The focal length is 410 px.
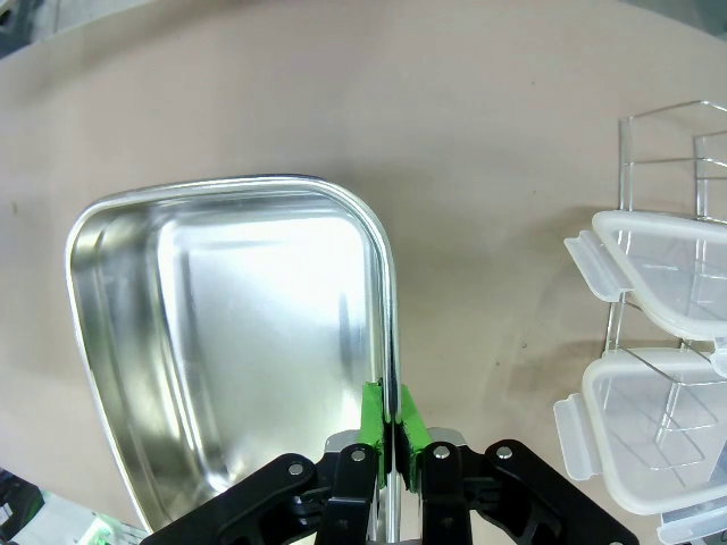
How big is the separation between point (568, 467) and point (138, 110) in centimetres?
43.1

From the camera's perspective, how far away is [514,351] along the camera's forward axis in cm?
31.7

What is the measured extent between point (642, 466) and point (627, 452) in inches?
1.37

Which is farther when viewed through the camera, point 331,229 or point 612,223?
point 331,229

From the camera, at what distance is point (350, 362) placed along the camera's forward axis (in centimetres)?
30.8

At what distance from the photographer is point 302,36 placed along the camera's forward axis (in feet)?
0.92

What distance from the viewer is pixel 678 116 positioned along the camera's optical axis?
26.1cm

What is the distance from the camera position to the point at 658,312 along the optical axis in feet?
0.53

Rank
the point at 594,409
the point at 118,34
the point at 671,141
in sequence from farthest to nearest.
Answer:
the point at 118,34 > the point at 671,141 > the point at 594,409

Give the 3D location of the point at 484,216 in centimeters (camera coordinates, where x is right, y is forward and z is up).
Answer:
(9.1, 29.8, 5.0)

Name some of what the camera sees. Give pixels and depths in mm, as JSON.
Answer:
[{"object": "container", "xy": [227, 341], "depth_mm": 303}, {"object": "lids", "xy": [670, 274], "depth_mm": 290}]

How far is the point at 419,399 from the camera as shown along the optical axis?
33.3 centimetres

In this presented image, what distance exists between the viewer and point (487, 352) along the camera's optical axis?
319 millimetres

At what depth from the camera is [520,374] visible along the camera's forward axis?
12.61 inches

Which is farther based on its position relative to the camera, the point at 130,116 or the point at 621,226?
the point at 130,116

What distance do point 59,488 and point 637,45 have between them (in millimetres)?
851

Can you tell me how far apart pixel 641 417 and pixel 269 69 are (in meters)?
0.45

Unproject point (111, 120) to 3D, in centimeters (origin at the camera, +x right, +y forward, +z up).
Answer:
(-23.2, 30.8, 14.9)
